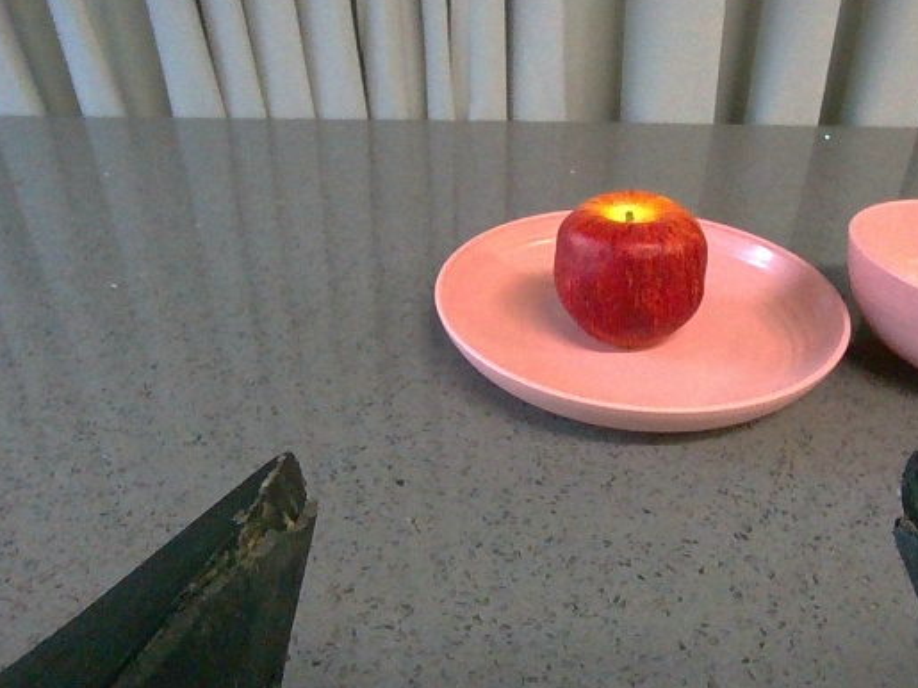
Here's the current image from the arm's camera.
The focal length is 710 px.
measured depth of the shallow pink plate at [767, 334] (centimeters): 35
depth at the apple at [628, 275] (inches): 12
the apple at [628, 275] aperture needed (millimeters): 67
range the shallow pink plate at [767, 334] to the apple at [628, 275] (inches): 4
